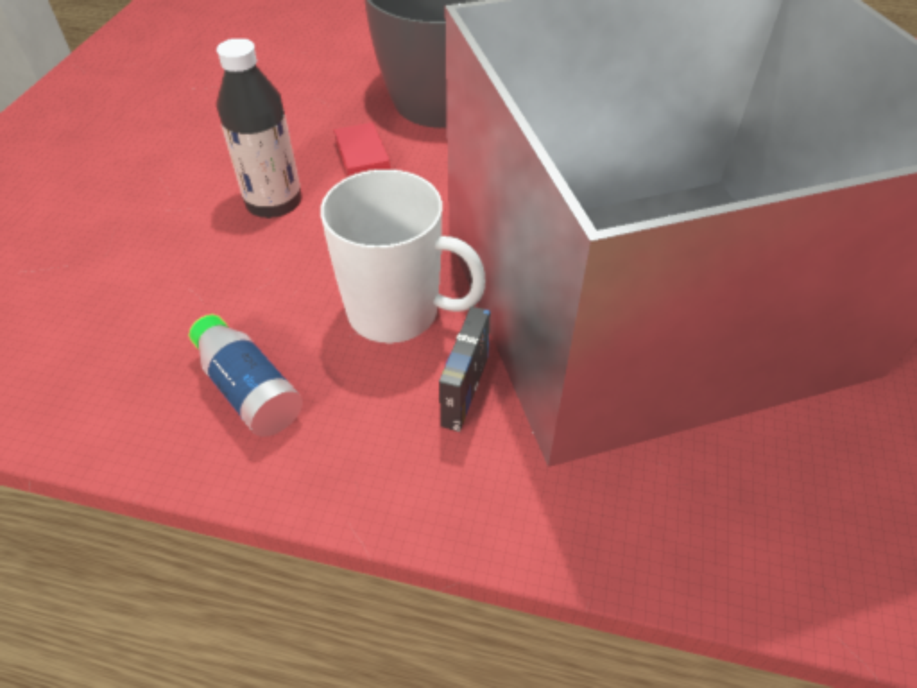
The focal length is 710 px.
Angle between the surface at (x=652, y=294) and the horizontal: 90°
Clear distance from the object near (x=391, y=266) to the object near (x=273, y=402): 7.8 cm
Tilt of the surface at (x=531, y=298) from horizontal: 90°
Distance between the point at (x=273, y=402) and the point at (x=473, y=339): 15.4 cm
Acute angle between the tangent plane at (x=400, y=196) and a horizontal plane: 88°
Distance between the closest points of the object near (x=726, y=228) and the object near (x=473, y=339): 1.0 cm
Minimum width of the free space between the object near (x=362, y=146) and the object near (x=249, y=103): 5.1 cm
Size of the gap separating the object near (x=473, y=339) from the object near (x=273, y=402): 10.5 cm
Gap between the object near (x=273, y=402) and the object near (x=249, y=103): 15.7 cm
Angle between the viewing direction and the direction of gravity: 40°
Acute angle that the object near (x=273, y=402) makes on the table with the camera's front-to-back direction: 41°
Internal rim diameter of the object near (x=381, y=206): 8.9 cm
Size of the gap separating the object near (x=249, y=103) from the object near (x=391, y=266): 12.5 cm
